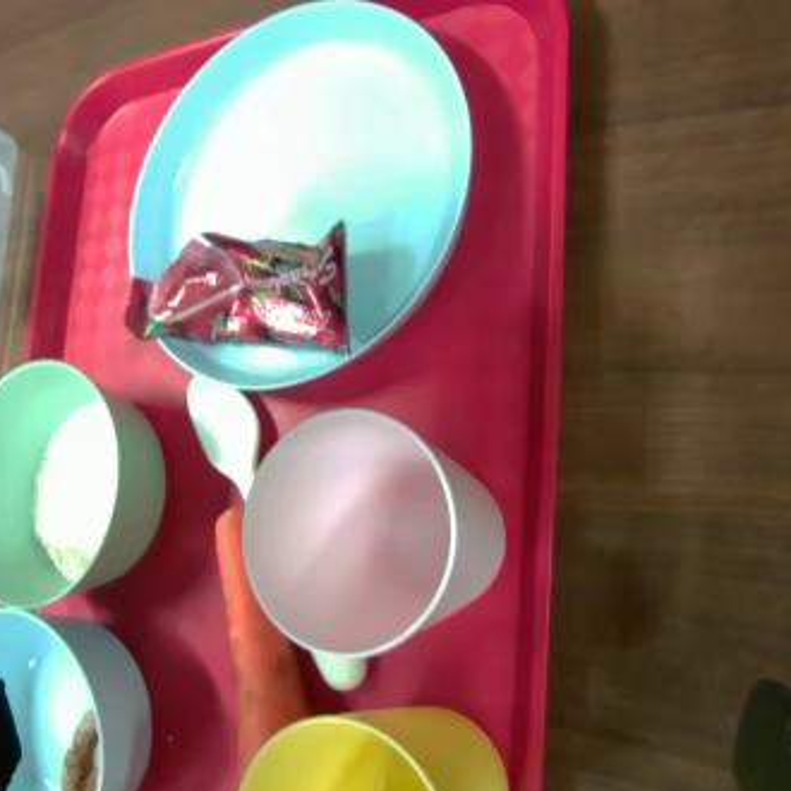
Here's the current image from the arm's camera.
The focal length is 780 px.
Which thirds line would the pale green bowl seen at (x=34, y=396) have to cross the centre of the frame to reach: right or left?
right
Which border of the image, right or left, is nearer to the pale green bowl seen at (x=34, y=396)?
left
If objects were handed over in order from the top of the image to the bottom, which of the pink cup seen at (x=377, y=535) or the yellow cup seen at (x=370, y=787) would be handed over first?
the pink cup
